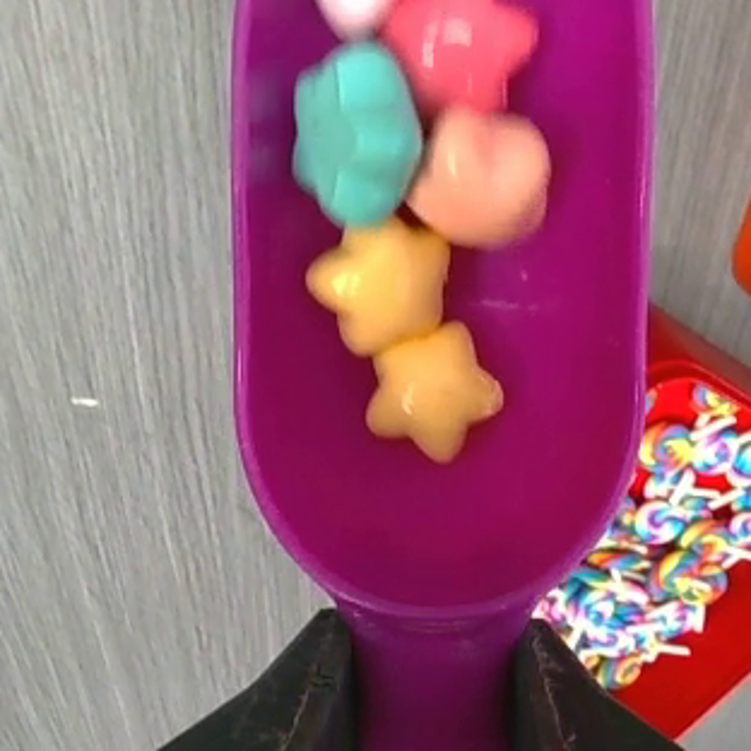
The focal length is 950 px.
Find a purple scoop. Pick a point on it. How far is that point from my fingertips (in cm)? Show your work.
Where the fingertips would meet: pixel (438, 628), depth: about 14.9 cm
Purple scoop: pixel (439, 557), depth: about 12.9 cm
Forward = object depth - fingertip depth = 12.9 - 14.9 = -2.0 cm
Right of the fingertips: about 0.0 cm
Down from the fingertips: about -1.2 cm
Straight-line distance = sqrt(forward^2 + right^2 + down^2) = sqrt((-2.0)^2 + 0.0^2 + (-1.2)^2) = 2.3 cm
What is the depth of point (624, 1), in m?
0.119
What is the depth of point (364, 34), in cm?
12.3
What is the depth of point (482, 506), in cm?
13.3
